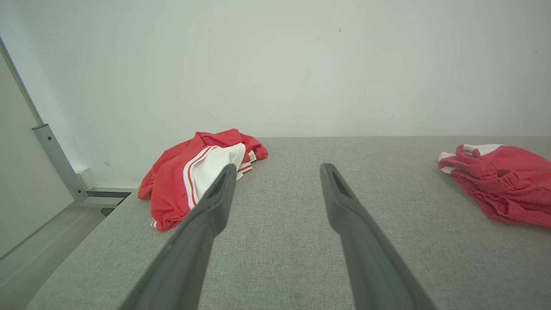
What's the depth of the crumpled garment at column 193, row 176 in this frame, in cm? Leave out the unit. It may not be in the frame, in which case answer "N/A". Answer: 29.6
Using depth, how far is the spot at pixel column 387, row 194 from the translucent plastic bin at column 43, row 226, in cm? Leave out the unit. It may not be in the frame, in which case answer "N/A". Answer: N/A
Please report the distance between the lens and the spot at pixel column 317, row 153. Measure in cm. Leave out the unit. Answer: 42.4
